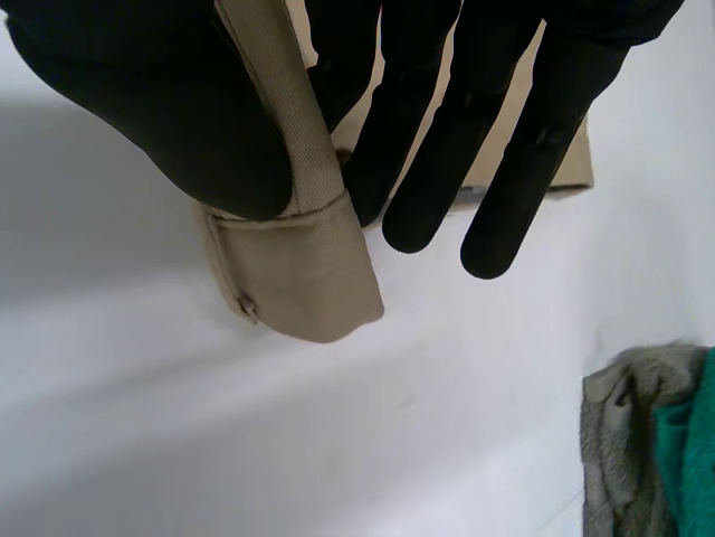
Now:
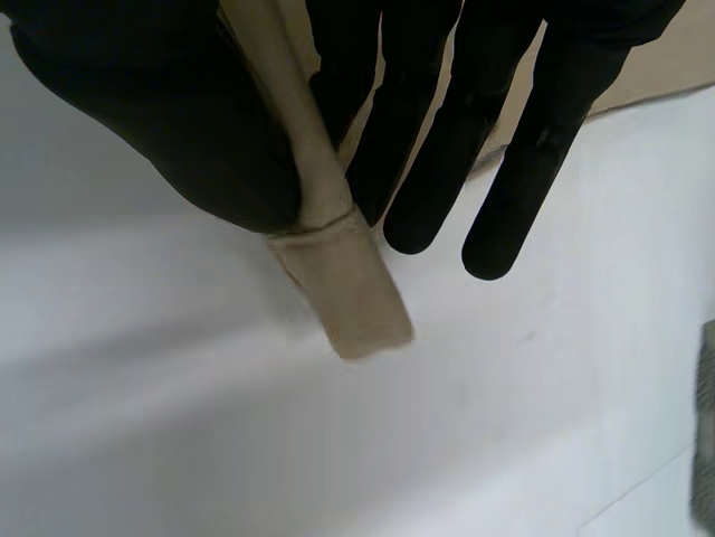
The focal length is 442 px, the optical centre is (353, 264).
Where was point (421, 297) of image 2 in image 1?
[290, 379]
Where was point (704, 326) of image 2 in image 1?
[583, 380]
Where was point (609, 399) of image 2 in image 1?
[493, 459]
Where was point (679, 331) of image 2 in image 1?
[560, 387]
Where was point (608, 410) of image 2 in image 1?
[492, 469]
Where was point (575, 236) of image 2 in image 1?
[448, 309]
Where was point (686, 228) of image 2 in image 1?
[560, 292]
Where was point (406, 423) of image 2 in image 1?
[277, 502]
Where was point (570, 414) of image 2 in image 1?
[452, 477]
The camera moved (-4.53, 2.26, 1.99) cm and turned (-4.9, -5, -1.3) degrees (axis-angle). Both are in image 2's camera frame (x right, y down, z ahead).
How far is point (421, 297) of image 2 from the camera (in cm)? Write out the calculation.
In image 1: (290, 379)
Lens distortion: small
With the camera's turn undone = (290, 379) rotated by (4.9, 5, 1.3) degrees = (328, 338)
Disparity in x = 328 − 421 = -93 px
Pixels from centre = 328 − 353 = -25 px
Depth = (focal length × move right − pixels from centre × move ahead) / disparity = (442 × (-4.53) − (-25) × 1.99) / (-93) = (-2002.26 − (-49.75)) / (-93) = -1952.51 / (-93) = 21.0 cm
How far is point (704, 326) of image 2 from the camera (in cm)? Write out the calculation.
In image 1: (583, 380)
Lens distortion: small
With the camera's turn undone = (583, 380) rotated by (4.9, 5, 1.3) degrees = (627, 351)
Disparity in x = 627 − 704 = -77 px
Pixels from centre = 627 − 353 = 274 px
Depth = (focal length × move right − pixels from centre × move ahead) / disparity = (442 × (-4.53) − 274 × 1.99) / (-77) = (-2002.26 − 545.26) / (-77) = -2547.52 / (-77) = 33.1 cm
